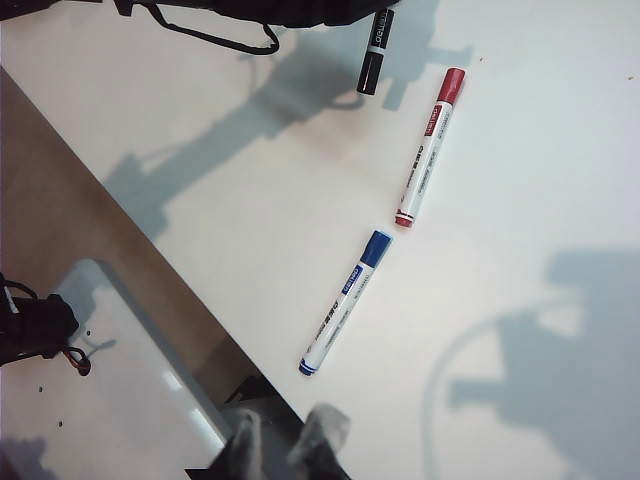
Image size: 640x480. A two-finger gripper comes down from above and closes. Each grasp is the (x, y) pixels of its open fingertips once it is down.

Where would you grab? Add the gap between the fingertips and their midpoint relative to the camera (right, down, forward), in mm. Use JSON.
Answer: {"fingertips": [[410, 145], [449, 154]], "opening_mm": 36, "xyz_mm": [93, -79, 405]}

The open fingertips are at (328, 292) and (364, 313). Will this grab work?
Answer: Yes

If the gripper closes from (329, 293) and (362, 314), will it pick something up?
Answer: Yes

